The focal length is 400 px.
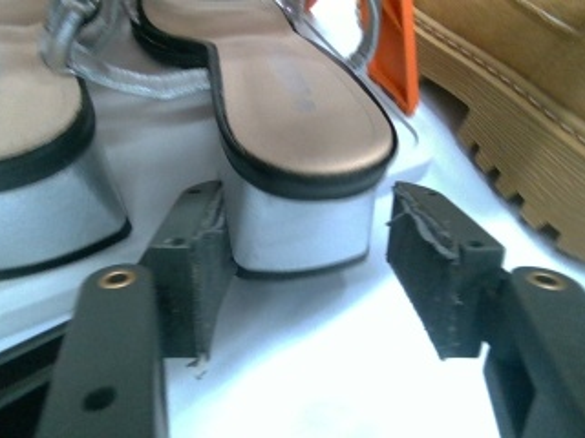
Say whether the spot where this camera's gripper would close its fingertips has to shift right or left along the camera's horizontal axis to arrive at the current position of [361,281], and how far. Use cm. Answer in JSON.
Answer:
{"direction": "right", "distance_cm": 2.0}

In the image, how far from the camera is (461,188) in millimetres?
197

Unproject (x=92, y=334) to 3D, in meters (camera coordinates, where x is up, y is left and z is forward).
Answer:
(-0.018, 0.031, 0.060)

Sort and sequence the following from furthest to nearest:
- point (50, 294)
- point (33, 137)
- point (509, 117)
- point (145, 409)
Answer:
point (509, 117), point (50, 294), point (33, 137), point (145, 409)

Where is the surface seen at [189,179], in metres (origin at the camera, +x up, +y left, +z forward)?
(0.016, 0.043, 0.165)

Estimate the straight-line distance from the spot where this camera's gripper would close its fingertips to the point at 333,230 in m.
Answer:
0.009

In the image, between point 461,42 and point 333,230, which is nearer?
point 333,230

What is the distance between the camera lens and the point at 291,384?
13.2 centimetres

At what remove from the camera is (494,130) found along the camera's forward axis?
0.628 feet

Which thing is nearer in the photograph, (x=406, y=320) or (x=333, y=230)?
(x=333, y=230)

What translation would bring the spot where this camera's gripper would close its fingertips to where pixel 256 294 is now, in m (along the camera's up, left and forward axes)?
(-0.026, 0.021, 0.037)

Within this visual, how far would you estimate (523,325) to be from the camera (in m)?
0.07

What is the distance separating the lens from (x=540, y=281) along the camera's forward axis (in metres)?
0.07

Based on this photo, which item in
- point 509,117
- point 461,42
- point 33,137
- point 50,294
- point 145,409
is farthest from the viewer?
point 461,42

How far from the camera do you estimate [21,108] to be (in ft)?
0.35

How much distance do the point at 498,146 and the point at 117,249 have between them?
6.86 inches

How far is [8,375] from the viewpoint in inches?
2.49

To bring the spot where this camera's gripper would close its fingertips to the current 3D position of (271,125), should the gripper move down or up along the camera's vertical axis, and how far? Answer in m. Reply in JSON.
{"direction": "up", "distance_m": 0.028}

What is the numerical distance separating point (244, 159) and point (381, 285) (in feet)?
0.28

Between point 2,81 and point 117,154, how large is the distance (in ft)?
0.19

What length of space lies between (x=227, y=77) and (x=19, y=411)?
4.30 inches

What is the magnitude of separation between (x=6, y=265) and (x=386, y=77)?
0.19 m

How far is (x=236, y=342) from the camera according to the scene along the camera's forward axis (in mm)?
137

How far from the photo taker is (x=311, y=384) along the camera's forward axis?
133 mm

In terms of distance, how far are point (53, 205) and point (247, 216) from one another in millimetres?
61

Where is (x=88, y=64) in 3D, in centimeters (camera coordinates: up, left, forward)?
(4.9, 6.5, 12.4)

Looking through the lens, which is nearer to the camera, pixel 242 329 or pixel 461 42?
pixel 242 329
